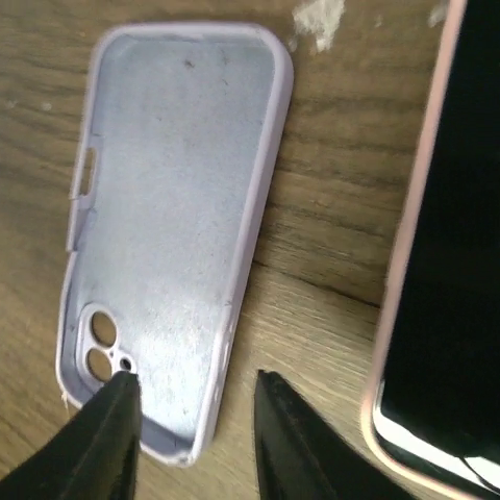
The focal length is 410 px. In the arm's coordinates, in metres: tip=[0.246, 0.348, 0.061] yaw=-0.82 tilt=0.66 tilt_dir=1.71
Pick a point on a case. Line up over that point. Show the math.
Case: pixel (189, 98)
Spot straight below the gripper: (274, 343)
Offset right in the image ~ -0.031 m
Offset up in the image ~ 0.084 m
Image right, in the arm's axes = (cos(yaw), sin(yaw)) = (cos(-0.82), sin(-0.82)) = (0.682, -0.731)
Image up, in the arm's axes = (-sin(yaw), cos(yaw)) = (0.731, 0.682)
Move = offset right * image right + offset up * image up = -0.031 * (0.682, -0.731) + 0.084 * (0.731, 0.682) = (0.040, 0.080) m
New position = tip + move = (0.246, 0.348) + (0.040, 0.080) = (0.286, 0.428) m
Distance to move = sqrt(0.040**2 + 0.080**2) = 0.089 m
Lined up before the move (within 0.02 m)? 0.089 >= 0.02, so no
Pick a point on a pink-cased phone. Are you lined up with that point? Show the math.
Pink-cased phone: pixel (404, 239)
Spot straight below the gripper: (274, 343)
Offset right in the image ~ 0.039 m
Offset up in the image ~ 0.036 m
Image right, in the arm's axes = (cos(yaw), sin(yaw)) = (cos(-0.82), sin(-0.82)) = (0.682, -0.731)
Image up, in the arm's axes = (-sin(yaw), cos(yaw)) = (0.731, 0.682)
Move = offset right * image right + offset up * image up = 0.039 * (0.682, -0.731) + 0.036 * (0.731, 0.682) = (0.053, -0.004) m
New position = tip + move = (0.246, 0.348) + (0.053, -0.004) = (0.299, 0.344) m
Distance to move = sqrt(0.053**2 + (-0.004)**2) = 0.053 m
Lined up (within 0.02 m)? 0.053 >= 0.02, so no
